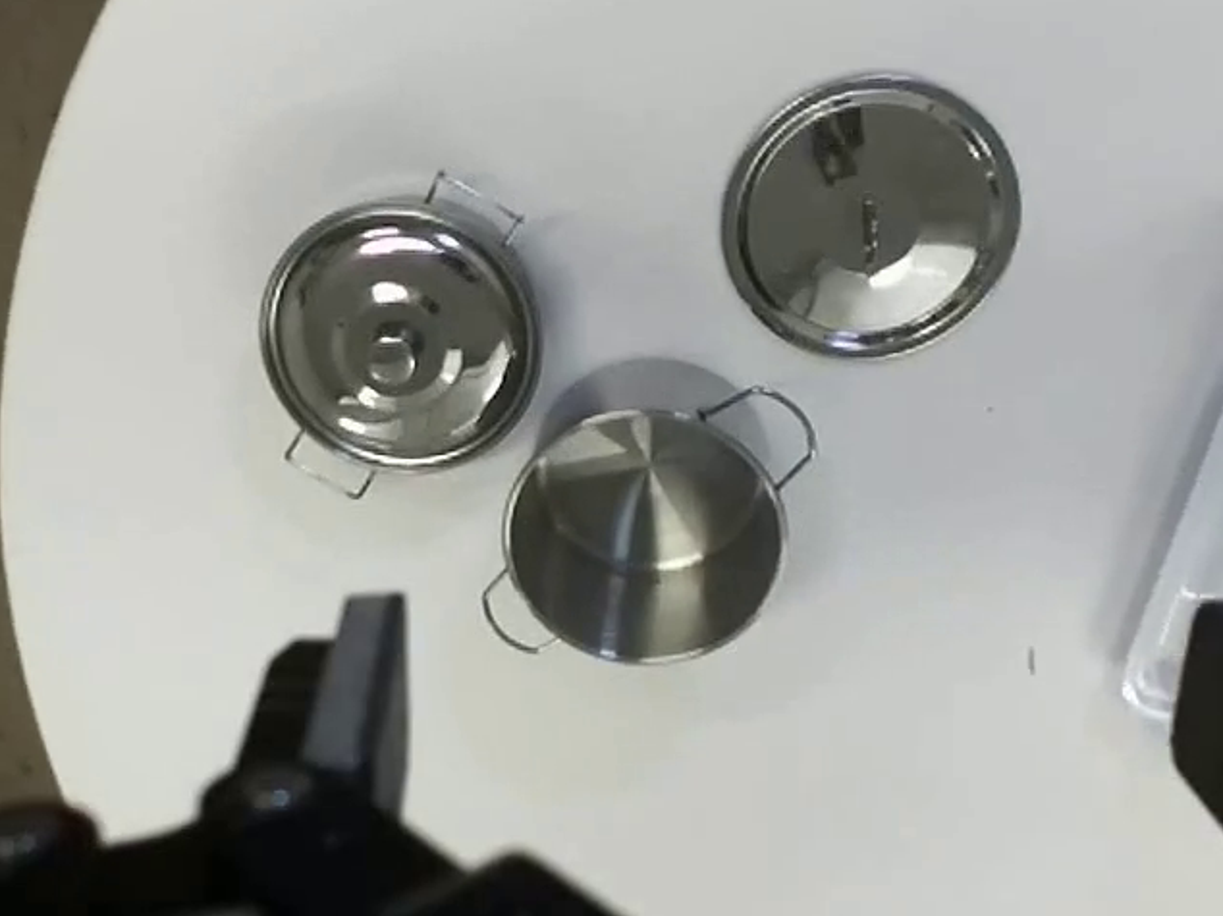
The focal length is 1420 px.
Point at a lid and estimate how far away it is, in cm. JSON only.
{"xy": [876, 182], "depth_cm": 48.5}
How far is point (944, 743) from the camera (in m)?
0.564
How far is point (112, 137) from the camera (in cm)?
52.4
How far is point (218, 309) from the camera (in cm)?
54.4
